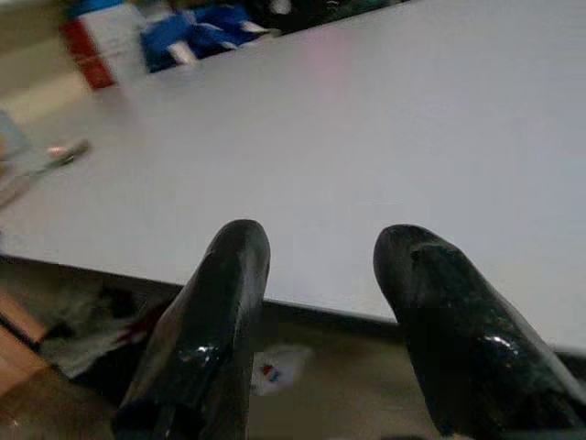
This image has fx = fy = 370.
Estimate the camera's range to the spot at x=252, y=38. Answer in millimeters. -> 948 mm
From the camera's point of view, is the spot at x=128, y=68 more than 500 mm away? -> yes
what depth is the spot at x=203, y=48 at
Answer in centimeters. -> 96.5 cm
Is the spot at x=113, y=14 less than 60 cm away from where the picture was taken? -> no
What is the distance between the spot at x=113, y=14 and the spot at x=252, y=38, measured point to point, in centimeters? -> 38.6 cm
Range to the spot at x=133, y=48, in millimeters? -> 1043 mm
